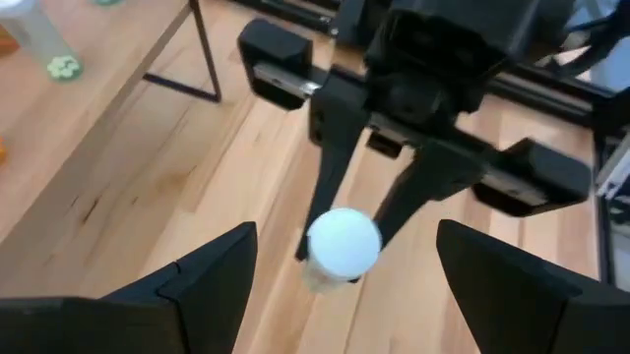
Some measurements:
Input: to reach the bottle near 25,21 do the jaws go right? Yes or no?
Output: No.
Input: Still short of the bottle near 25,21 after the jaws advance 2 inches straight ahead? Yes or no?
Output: Yes.
